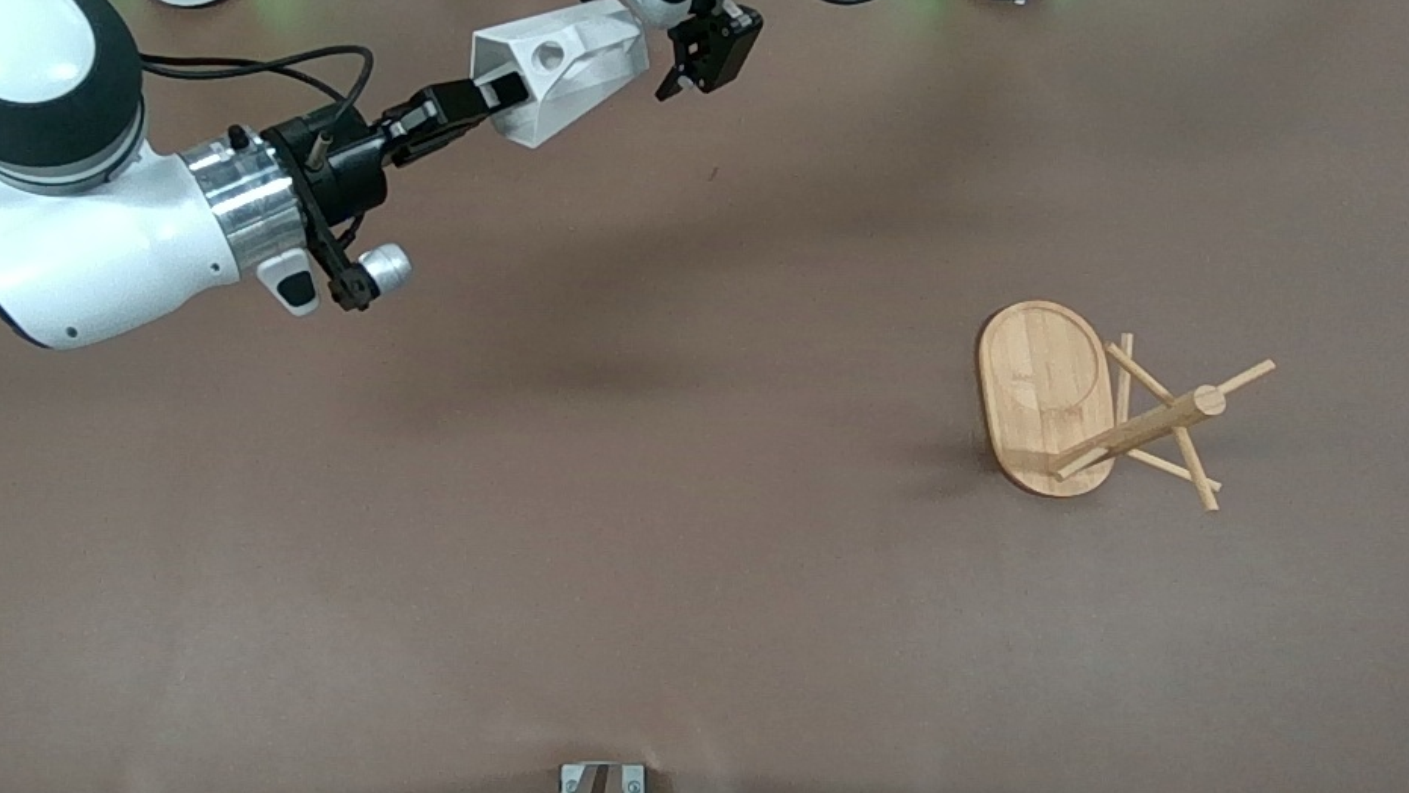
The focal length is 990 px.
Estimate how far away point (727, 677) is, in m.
0.999
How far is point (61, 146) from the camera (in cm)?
49.4
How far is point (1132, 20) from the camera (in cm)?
127.1
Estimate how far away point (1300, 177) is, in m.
1.188
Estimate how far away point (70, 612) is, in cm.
103.5
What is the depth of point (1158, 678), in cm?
99.4
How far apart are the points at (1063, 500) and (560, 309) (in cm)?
58.1
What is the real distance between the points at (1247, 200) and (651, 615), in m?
0.861
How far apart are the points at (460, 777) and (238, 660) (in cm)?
25.8
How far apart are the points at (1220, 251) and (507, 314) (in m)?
0.837
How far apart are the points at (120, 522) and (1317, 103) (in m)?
1.499
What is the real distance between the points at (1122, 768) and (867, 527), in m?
0.323
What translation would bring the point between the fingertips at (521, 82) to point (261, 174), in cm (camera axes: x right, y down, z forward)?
-14.9, 8.2, -11.8
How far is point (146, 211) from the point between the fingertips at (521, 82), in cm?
27.4
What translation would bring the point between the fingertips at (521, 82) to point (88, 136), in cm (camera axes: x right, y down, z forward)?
-20.4, 7.6, -21.7
